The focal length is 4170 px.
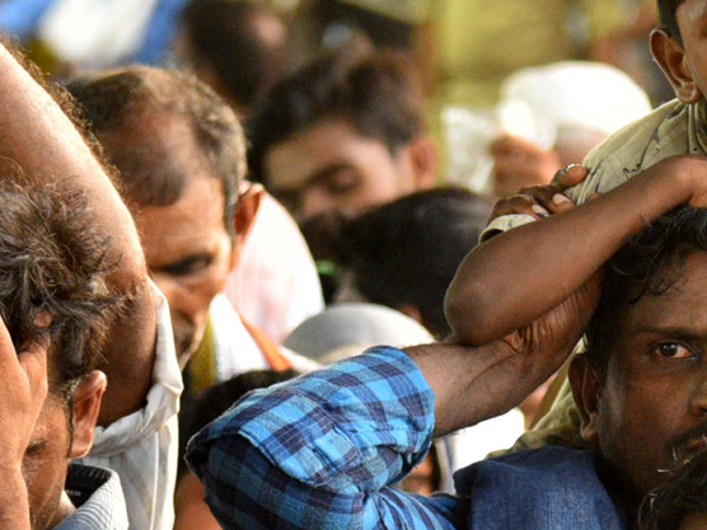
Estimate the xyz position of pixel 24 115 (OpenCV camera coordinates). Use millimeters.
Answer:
(-412, -188, 5227)

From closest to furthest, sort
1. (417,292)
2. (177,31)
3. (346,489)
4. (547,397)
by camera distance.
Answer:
1. (346,489)
2. (547,397)
3. (417,292)
4. (177,31)

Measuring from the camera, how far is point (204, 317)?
282 inches

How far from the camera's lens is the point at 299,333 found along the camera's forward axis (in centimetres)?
800

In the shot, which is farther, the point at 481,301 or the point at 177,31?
the point at 177,31

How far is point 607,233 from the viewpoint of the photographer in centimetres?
499

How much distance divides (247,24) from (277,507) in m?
9.11

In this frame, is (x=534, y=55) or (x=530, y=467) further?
(x=534, y=55)

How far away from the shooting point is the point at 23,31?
16161 mm

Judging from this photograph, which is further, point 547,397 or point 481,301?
point 547,397

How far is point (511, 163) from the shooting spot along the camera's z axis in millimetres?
10629

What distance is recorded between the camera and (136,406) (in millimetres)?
5439

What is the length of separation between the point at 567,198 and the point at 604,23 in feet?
37.6

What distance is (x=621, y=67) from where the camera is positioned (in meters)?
17.0

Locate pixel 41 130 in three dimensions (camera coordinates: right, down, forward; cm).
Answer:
(-39, -17, 524)

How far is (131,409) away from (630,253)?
0.75 metres

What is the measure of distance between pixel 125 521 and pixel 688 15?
1096 millimetres

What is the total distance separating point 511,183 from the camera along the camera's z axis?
10.6 m

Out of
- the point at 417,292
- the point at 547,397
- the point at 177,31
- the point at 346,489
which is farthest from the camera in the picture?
the point at 177,31

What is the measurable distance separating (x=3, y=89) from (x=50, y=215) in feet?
1.84

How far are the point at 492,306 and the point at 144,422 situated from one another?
60cm

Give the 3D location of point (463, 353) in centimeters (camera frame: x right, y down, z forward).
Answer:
(14, 11, 514)

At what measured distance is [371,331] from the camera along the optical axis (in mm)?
7669
